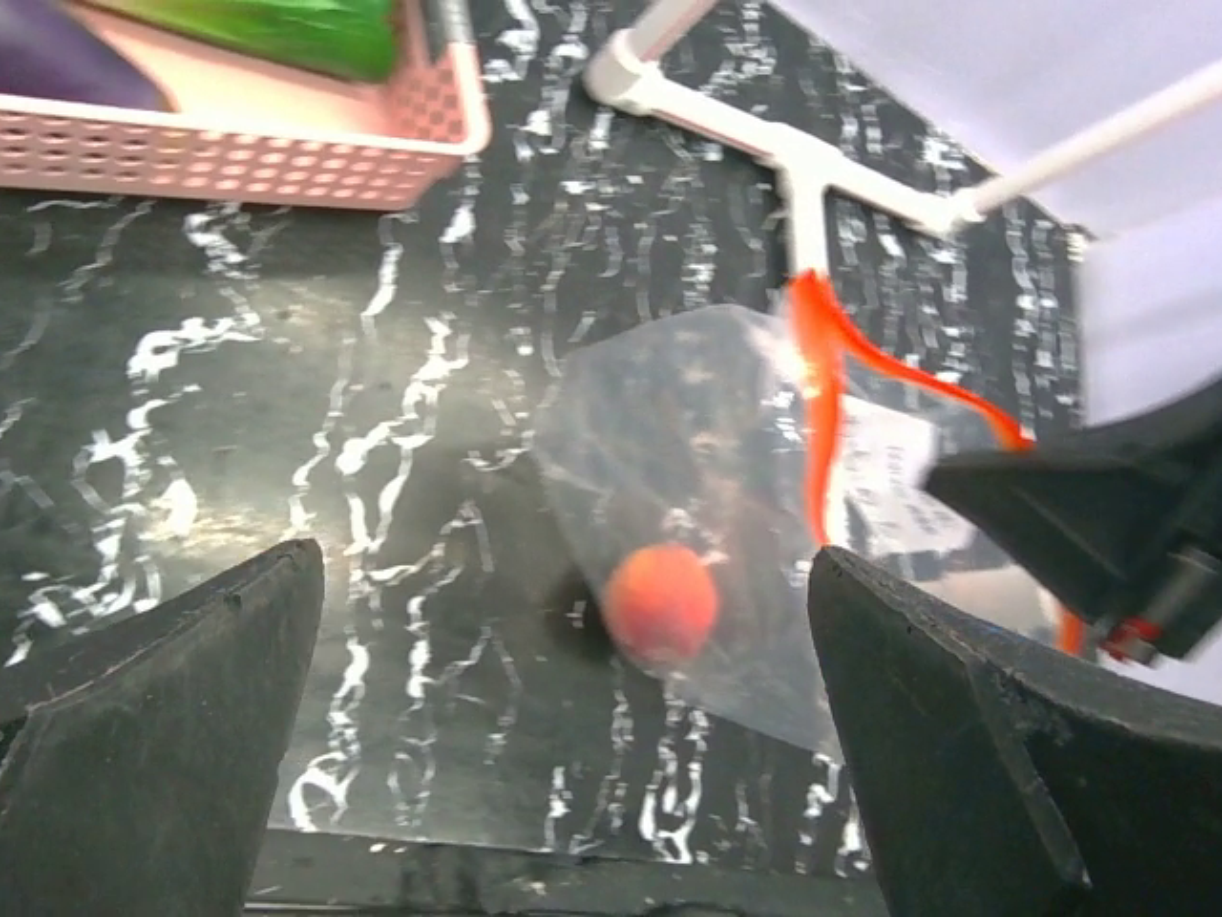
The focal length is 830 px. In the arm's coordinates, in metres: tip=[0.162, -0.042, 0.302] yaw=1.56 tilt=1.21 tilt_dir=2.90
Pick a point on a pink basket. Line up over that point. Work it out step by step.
Pink basket: pixel (283, 134)
Where the gripper would land: (237, 640)
Gap right in the picture ≈ -0.019 m (measured in the arm's xy plane; from this camera angle, the point appears right of the landing spot)
Gap up in the picture ≈ 0.218 m
Picture right, in the arm's axes = (cos(yaw), sin(yaw)) = (cos(1.56), sin(1.56)) = (0.011, 1.000)
Picture up, in the arm's axes = (-sin(yaw), cos(yaw)) = (-1.000, 0.011)
Move = gap right × picture right + gap up × picture up = -0.019 × (0.011, 1.000) + 0.218 × (-1.000, 0.011) = (-0.218, -0.017) m
Goal = tip + move = (0.162, -0.042) + (-0.218, -0.017) = (-0.056, -0.059) m
Distance to move = √((-0.218)² + (-0.017)²) = 0.219 m
Lined up before moving (within 0.02 m)? 0.219 ≥ 0.02, so no
